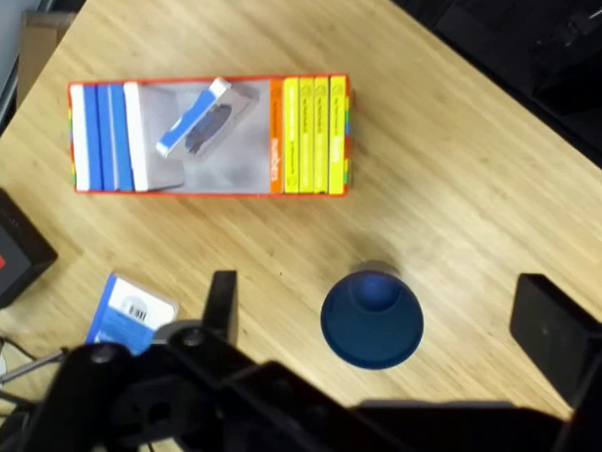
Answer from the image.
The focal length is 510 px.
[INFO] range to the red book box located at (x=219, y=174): 51 cm
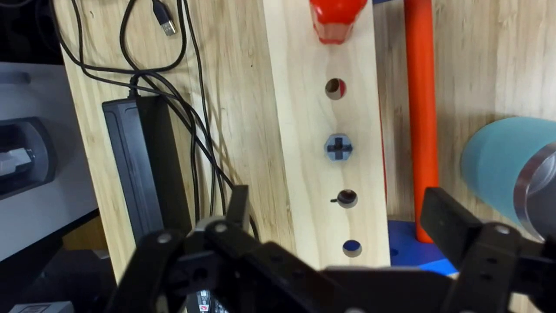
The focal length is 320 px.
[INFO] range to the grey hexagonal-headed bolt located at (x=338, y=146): 22 cm
